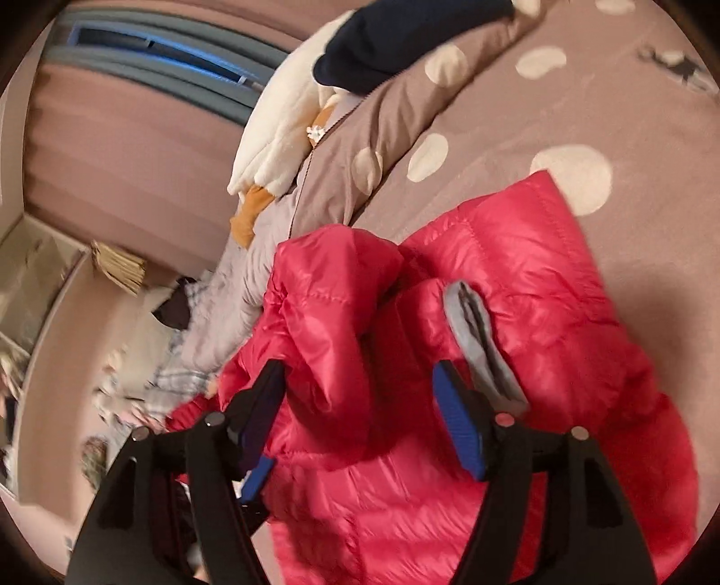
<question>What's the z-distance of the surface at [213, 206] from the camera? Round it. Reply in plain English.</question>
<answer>From the lens, the surface at [213, 206] is about 1.24 meters away.</answer>
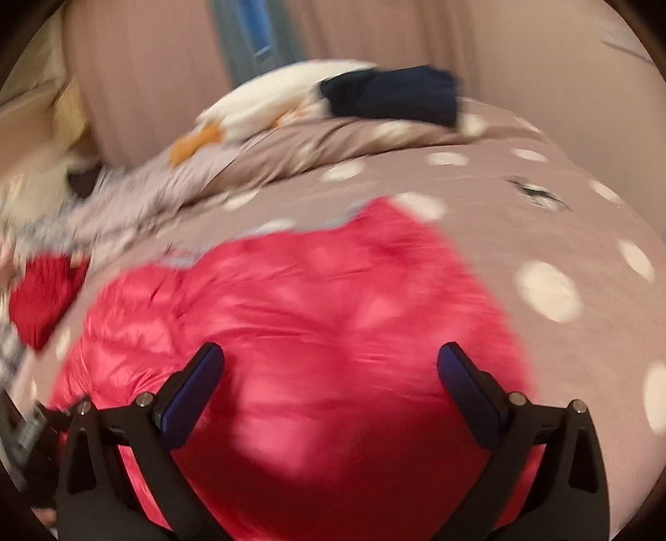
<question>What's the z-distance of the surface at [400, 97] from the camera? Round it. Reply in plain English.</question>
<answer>From the lens, the surface at [400, 97] is about 0.43 meters away.</answer>
